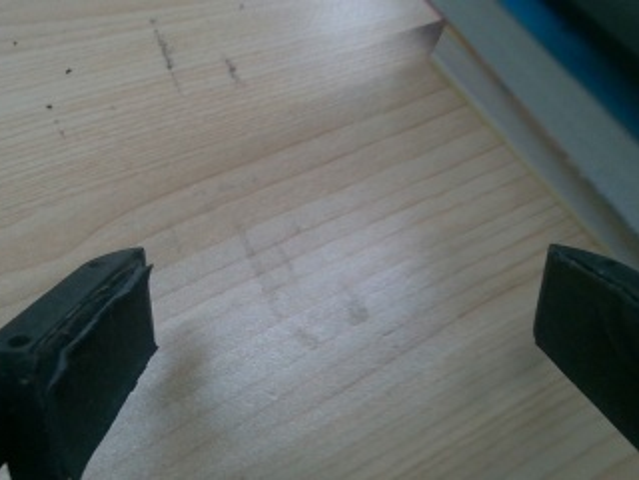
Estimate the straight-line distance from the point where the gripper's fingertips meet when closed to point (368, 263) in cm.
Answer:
2.0

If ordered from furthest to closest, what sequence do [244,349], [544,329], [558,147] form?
[558,147] > [244,349] > [544,329]

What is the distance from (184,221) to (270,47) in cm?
8.1

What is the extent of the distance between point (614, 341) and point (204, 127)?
0.417 feet

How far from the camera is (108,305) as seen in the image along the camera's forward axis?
0.071 m

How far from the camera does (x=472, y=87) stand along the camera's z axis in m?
0.157

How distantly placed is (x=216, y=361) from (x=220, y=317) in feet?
0.039

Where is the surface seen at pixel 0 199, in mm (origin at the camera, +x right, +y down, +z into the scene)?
(-99, -13, 128)

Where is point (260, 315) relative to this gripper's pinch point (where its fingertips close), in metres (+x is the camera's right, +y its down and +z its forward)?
(-0.021, 0.015, 0.008)

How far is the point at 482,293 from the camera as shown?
0.130m

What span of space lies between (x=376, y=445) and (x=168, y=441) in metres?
0.052

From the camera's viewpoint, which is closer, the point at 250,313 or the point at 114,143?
the point at 250,313

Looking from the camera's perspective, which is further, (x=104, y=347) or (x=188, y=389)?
(x=188, y=389)

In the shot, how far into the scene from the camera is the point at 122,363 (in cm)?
7.7

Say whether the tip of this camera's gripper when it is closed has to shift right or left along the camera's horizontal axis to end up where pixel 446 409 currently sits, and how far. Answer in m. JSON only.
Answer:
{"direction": "right", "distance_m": 0.029}

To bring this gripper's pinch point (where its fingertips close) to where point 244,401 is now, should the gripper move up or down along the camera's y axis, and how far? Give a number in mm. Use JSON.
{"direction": "down", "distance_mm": 35}

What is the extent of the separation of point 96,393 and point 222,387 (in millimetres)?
47

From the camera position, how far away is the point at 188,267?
124 mm

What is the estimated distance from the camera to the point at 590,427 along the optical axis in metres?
0.116

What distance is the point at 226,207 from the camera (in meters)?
0.134

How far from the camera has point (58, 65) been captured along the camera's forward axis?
0.501 ft

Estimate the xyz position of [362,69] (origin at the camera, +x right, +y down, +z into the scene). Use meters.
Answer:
(0.016, -0.065, 0.165)

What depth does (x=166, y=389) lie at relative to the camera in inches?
4.32

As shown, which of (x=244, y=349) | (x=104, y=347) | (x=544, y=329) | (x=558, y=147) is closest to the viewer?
(x=104, y=347)

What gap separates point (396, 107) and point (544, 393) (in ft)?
0.337

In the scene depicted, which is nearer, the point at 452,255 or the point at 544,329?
the point at 544,329

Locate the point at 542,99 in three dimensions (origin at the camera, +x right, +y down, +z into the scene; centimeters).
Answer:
(6.7, -4.3, 13.4)
